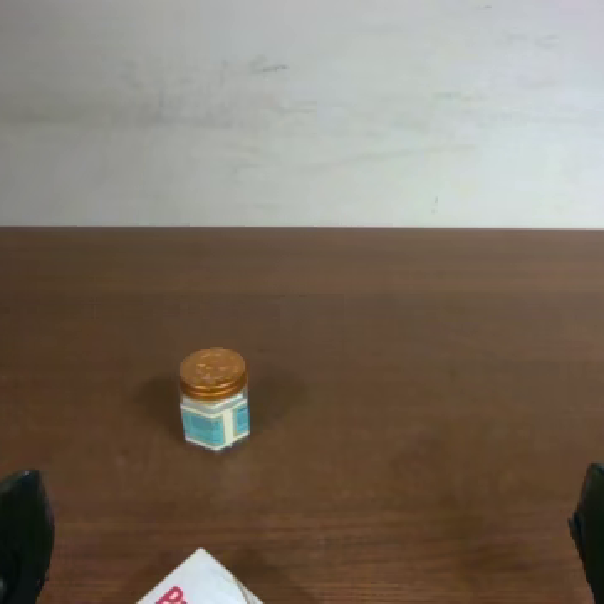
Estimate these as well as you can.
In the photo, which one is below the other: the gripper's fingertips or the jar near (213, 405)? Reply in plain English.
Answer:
In the photo, the gripper's fingertips are below the jar near (213, 405).
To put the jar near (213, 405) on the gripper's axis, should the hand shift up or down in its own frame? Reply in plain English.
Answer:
In the end effector's frame, pointing straight at the jar near (213, 405) requires the gripper to move down.
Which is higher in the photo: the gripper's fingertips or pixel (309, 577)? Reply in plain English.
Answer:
The gripper's fingertips are higher in the photo.
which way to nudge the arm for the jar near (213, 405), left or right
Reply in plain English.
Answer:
For alignment with the jar near (213, 405), the direction of travel is left.
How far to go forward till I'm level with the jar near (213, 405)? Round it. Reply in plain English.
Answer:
Only counting the approach direction, the jar near (213, 405) is forward of the fingertip plane by 0.18 m.
